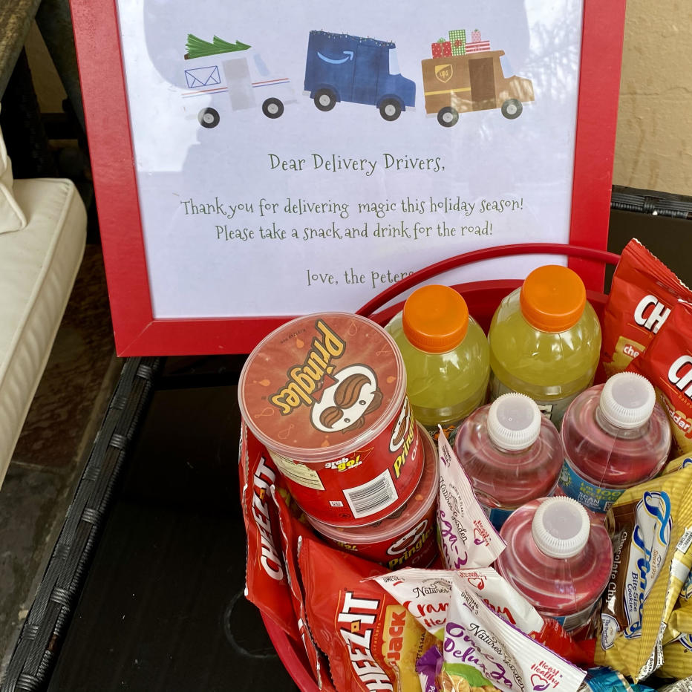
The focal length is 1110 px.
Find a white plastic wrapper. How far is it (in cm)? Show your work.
Location: (438, 595)
Endpoints: (373, 578), (540, 613)
Span in pixels = sqrt((540 - 373)^2 + (613 - 578)^2) = 171 px
Actual span ≈ 8.8 cm
Distance from the camera = focal length * actual span / span in pixels = 1110 * 8.8 / 171 = 57.1 cm
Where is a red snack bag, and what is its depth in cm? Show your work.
Location: (263, 534)
Endpoints: (243, 425), (293, 638)
Span in pixels = sqrt((293 - 243)^2 + (638 - 425)^2) = 219 px
Actual span ≈ 12.0 cm
Distance from the camera = focal length * actual span / span in pixels = 1110 * 12.0 / 219 = 60.8 cm
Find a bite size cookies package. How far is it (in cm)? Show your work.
Location: (650, 561)
Endpoints: (615, 668), (689, 465)
Span in pixels = sqrt((689 - 615)^2 + (668 - 465)^2) = 216 px
Actual span ≈ 11.5 cm
Distance from the camera = focal length * actual span / span in pixels = 1110 * 11.5 / 216 = 59.1 cm
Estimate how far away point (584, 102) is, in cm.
66.9
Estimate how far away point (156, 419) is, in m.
0.773
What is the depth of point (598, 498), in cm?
65.5
